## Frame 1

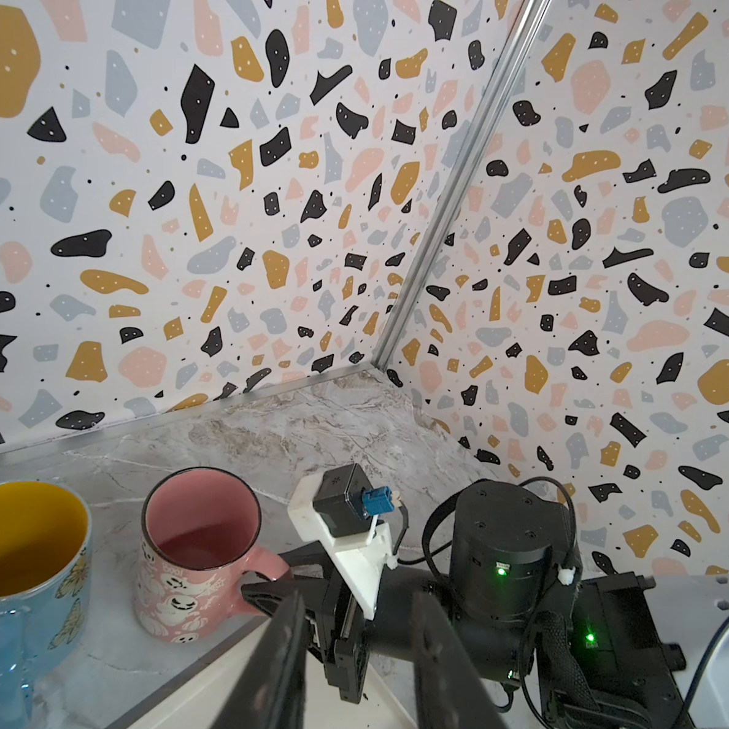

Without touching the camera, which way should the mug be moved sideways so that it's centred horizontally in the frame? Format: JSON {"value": "right"}
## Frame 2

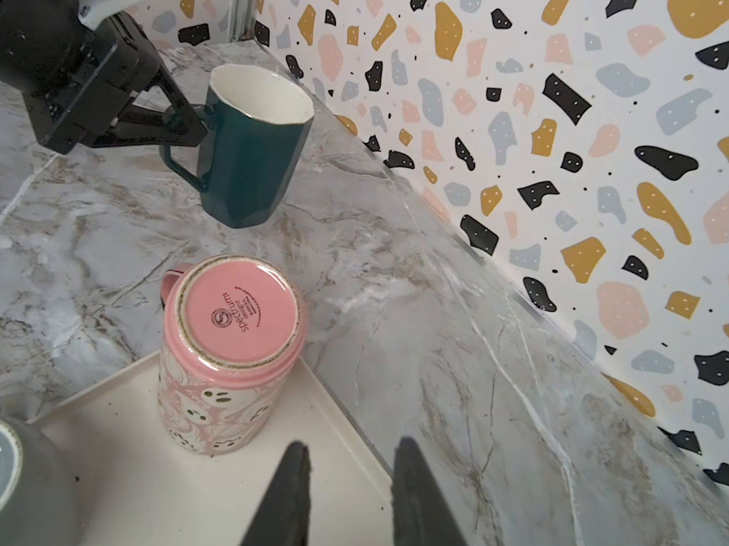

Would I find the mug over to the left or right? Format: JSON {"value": "left"}
